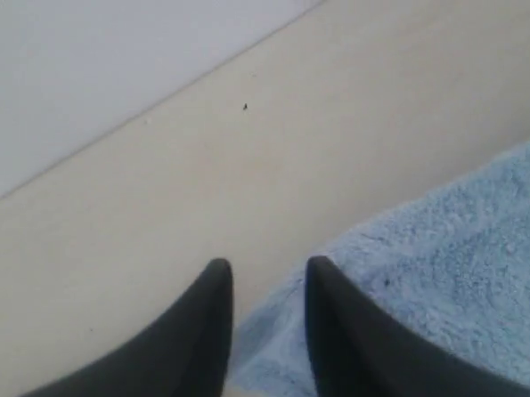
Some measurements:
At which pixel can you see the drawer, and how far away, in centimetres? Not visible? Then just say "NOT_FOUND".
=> NOT_FOUND
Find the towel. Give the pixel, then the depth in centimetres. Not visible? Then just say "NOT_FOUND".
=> (448, 268), 24.5 cm
